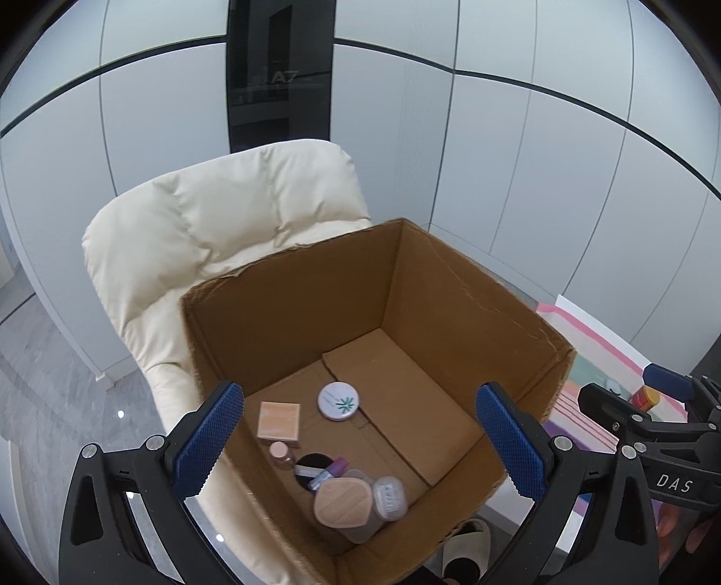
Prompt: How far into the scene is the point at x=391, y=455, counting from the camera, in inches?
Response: 13.2

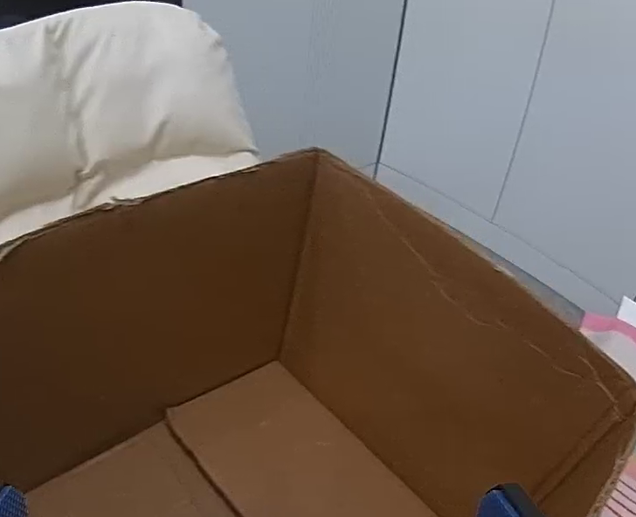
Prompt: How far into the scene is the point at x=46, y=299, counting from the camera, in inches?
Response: 10.7

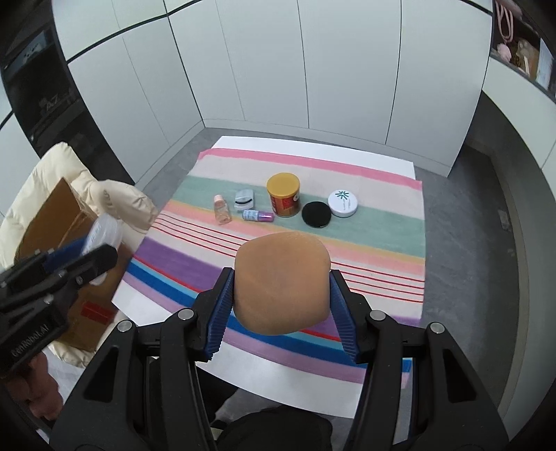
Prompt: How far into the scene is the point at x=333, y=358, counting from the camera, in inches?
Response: 9.7

